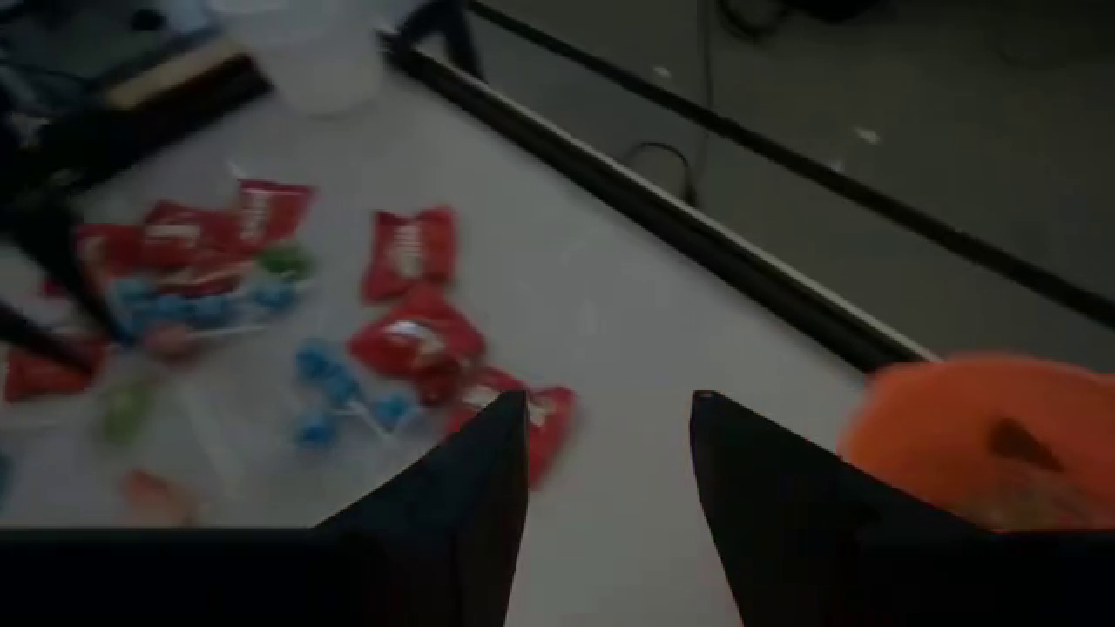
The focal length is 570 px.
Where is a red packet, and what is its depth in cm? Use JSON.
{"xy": [415, 241], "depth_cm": 44.2}
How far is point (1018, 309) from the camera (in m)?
1.26
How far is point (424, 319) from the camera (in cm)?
39.7
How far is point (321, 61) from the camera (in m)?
0.54
